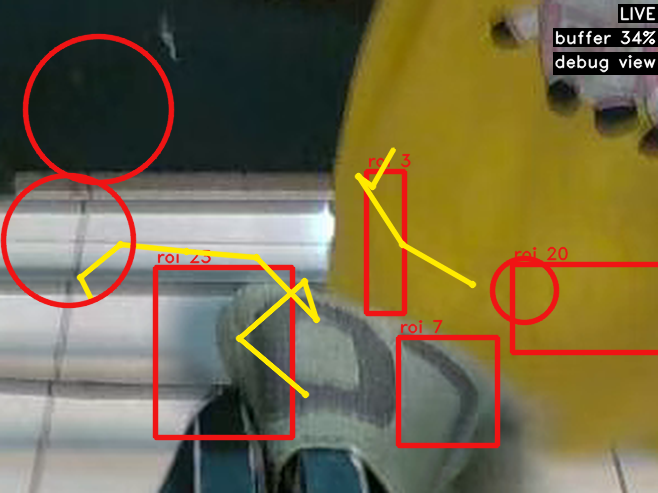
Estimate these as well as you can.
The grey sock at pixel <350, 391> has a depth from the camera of 106 mm.
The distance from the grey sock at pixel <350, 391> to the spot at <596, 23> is 410 mm.
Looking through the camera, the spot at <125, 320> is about 985 mm away.
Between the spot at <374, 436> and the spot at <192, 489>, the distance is 25 mm.
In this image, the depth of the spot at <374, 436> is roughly 104 mm.
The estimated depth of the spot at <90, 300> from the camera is 999 mm.
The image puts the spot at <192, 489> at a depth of 88 mm.
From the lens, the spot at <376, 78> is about 551 mm away.
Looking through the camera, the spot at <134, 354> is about 959 mm away.
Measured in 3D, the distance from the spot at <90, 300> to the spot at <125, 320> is 51 mm.
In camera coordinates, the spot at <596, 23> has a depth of 473 mm.
